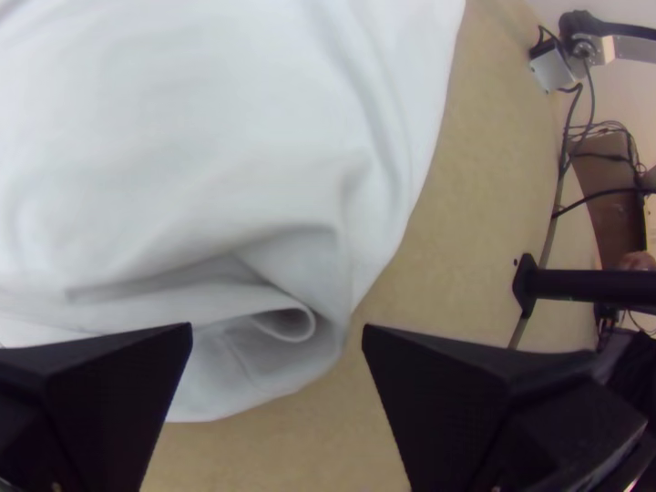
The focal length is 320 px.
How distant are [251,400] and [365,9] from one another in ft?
0.972

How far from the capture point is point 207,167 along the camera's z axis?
15.2 centimetres

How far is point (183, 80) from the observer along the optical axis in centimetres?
14.7

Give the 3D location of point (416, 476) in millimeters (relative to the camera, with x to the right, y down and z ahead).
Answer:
(29, 67, 72)

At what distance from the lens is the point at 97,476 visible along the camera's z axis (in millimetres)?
41

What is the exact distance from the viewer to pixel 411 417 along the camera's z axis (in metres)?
0.080

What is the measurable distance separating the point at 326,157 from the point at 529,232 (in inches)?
9.31

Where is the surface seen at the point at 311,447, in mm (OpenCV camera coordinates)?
(-6, 128, 171)

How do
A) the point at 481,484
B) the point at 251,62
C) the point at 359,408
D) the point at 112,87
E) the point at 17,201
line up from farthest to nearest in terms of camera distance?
the point at 359,408 > the point at 251,62 > the point at 112,87 > the point at 17,201 > the point at 481,484

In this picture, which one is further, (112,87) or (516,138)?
(516,138)

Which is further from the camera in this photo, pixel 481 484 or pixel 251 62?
pixel 251 62

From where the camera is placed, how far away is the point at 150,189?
139 mm

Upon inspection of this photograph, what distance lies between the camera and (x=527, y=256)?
10.64 inches

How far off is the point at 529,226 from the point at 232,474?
0.336 m

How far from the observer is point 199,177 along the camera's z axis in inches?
5.92

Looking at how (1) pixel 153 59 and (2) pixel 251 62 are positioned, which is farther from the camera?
(2) pixel 251 62

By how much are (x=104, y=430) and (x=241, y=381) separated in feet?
0.353

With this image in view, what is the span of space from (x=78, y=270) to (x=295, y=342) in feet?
0.396

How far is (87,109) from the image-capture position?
12.3cm

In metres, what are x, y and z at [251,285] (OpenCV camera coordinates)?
(-0.036, 0.019, 0.144)

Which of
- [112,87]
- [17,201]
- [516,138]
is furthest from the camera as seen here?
[516,138]

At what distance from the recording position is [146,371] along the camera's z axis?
69 millimetres

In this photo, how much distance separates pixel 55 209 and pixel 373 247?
0.581 feet
